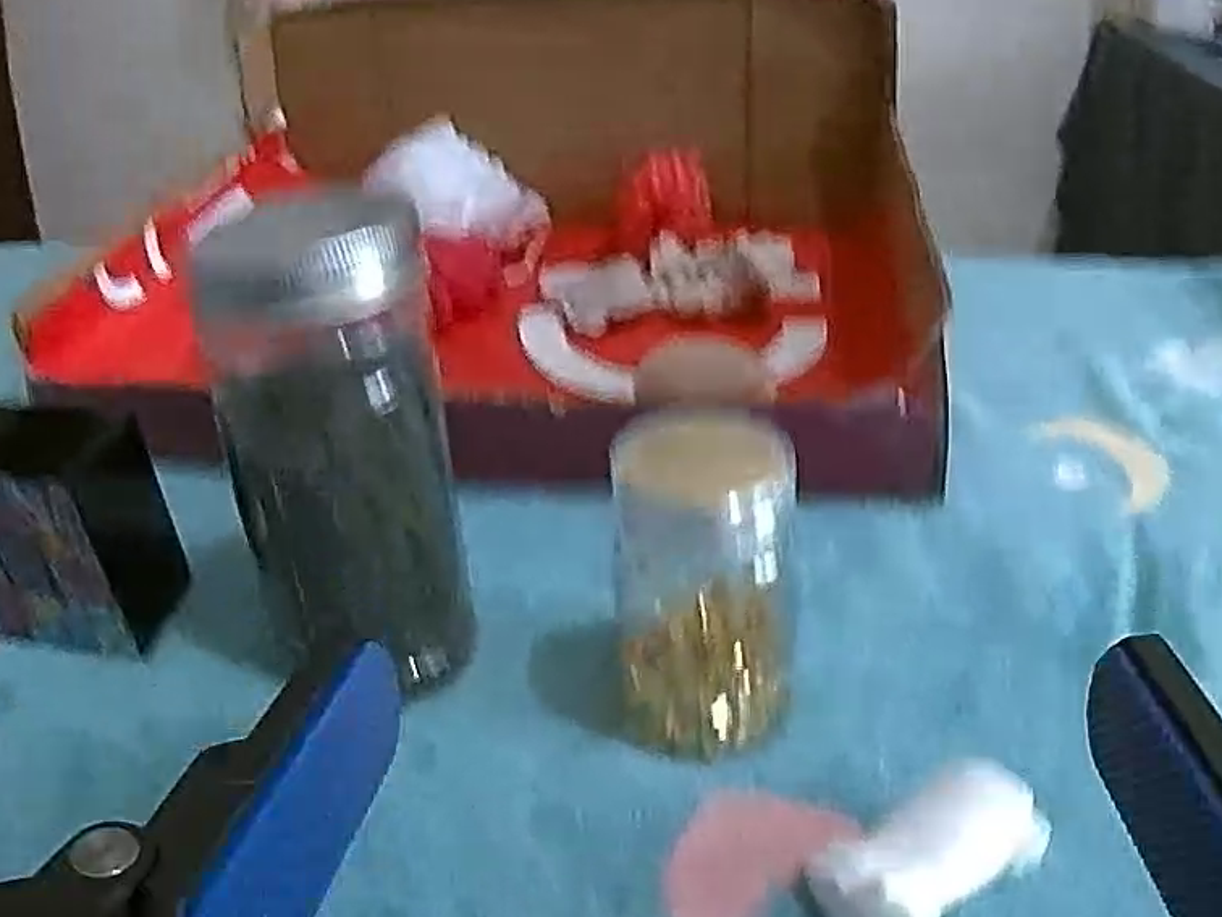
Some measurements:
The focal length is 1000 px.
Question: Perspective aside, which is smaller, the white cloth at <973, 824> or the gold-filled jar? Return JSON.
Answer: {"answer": "white cloth"}

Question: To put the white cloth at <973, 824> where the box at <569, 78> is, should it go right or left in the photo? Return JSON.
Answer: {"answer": "left"}

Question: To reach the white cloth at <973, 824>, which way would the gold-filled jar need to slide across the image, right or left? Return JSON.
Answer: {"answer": "right"}

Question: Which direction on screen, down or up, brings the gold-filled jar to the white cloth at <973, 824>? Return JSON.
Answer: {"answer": "down"}

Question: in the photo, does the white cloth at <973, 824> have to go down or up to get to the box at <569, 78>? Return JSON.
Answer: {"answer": "up"}

